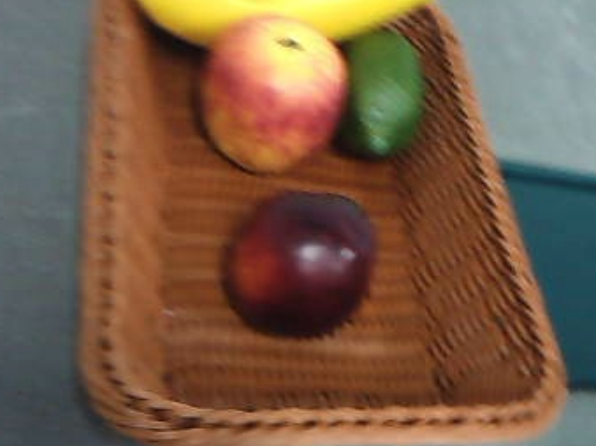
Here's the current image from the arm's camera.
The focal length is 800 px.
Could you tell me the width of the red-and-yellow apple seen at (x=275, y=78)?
It measures about 6.7 cm.
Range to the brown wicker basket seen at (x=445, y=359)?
Roughly 38.7 cm from the viewpoint.
